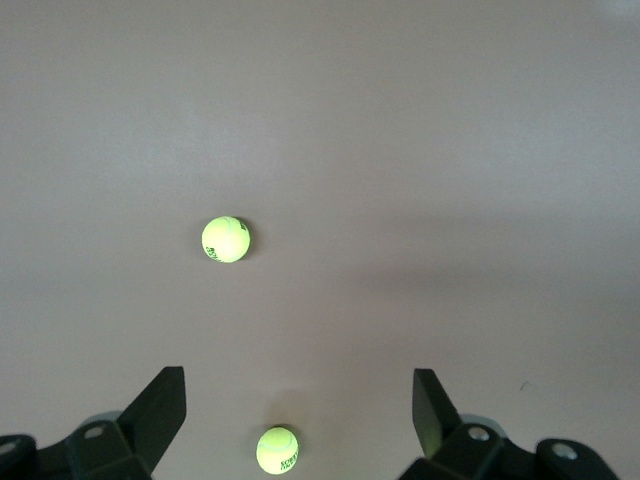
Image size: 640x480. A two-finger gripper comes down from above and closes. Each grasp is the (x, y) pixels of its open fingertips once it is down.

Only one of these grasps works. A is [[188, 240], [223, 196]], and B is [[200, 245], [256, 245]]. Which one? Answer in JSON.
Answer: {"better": "B", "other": "slips"}

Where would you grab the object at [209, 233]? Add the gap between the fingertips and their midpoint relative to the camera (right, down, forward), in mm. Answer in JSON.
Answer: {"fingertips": [[211, 213], [244, 262]], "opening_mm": 87, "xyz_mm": [-141, -9, 578]}

